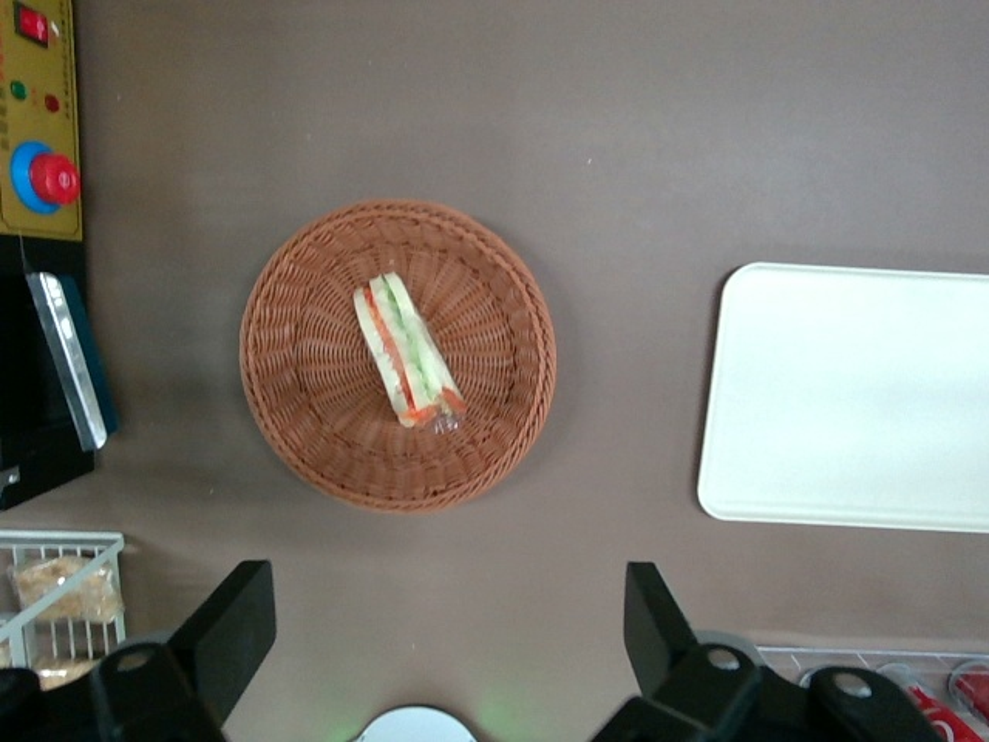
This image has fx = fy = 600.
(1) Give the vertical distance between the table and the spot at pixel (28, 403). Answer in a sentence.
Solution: Its height is 10.4 cm.
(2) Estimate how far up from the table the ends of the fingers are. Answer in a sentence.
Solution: I'd estimate 44.7 cm.
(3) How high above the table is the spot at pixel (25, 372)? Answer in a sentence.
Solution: Its height is 10.4 cm.
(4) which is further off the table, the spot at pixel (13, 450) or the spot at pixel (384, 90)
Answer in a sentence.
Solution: It's the spot at pixel (13, 450).
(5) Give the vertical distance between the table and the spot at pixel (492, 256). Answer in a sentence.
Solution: It's 5.7 cm up.
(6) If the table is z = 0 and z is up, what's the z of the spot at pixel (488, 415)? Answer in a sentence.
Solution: It's 1.8 cm up.
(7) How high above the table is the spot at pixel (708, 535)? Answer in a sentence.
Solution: It's 0.0 cm up.
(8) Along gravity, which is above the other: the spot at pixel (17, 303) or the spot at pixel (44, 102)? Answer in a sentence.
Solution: The spot at pixel (17, 303) is higher.
